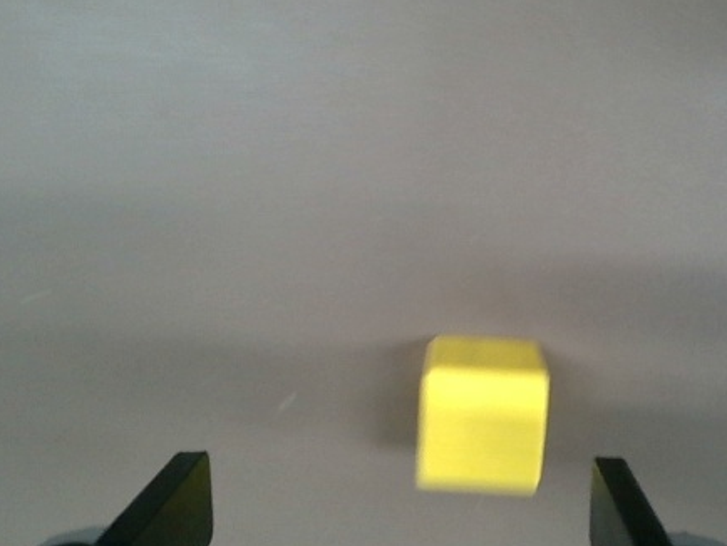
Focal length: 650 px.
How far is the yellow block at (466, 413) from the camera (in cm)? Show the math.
Real span ≈ 5.1 cm
Opposite edges: (419, 411), (548, 419)
Span in the image = √((548 − 419)² + (419 − 411)²) = 129 px
Distance from the camera = focal length × real span / span in the image = 650 × 5.1 / 129 = 25.7 cm
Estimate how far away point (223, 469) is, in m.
0.306
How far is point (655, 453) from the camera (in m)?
0.298
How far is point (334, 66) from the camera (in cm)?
28.0
